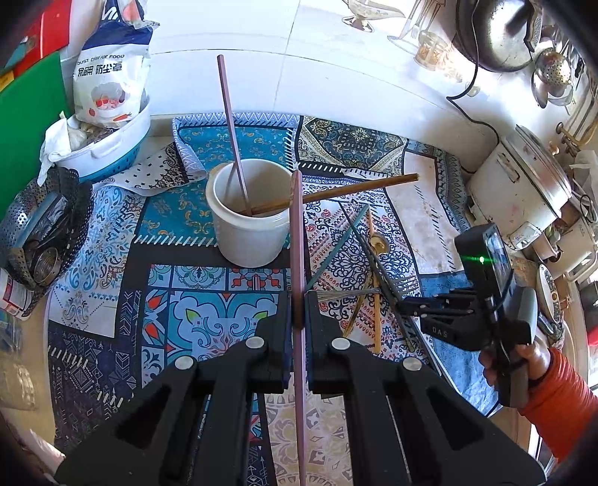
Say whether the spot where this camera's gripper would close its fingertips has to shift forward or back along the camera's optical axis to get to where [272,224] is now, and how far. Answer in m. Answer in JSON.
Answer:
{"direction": "forward", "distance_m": 0.064}

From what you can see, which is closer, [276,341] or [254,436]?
[276,341]

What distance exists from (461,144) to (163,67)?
2.198ft

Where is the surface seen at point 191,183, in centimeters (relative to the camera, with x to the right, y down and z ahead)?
(-16.4, -8.7, 31.4)

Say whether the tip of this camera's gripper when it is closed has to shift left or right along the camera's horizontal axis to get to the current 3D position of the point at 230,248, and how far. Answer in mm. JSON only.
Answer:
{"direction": "left", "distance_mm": 73}

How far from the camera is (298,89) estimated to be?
0.340 m

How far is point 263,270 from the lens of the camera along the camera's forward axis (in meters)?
0.269

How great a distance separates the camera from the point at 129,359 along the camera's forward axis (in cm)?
17.1

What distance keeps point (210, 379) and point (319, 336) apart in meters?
0.044

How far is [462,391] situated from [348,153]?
48.3 cm

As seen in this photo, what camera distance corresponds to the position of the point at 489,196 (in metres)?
0.399

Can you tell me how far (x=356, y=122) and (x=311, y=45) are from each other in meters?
0.182

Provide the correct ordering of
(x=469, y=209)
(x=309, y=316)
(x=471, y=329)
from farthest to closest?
(x=469, y=209)
(x=471, y=329)
(x=309, y=316)

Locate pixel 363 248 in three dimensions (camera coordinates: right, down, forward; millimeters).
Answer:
(91, 10, 318)

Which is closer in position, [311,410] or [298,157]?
[311,410]

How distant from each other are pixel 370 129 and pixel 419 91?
0.454 ft

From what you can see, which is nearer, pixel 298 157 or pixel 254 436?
pixel 254 436

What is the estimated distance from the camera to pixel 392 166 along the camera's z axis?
0.460m

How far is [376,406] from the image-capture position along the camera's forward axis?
0.161 feet

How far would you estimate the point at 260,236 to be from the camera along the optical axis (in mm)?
204

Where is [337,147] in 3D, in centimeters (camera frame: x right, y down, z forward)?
(7.6, -18.8, 43.2)

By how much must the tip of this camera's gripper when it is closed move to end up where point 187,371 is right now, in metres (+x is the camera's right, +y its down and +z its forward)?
(-0.037, 0.009, -0.069)

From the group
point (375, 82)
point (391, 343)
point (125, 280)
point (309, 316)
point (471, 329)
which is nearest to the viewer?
point (309, 316)

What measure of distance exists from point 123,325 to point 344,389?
0.248 metres

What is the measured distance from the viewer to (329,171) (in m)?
0.400

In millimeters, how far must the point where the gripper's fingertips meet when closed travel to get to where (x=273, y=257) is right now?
140

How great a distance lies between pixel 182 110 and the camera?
1.104 feet
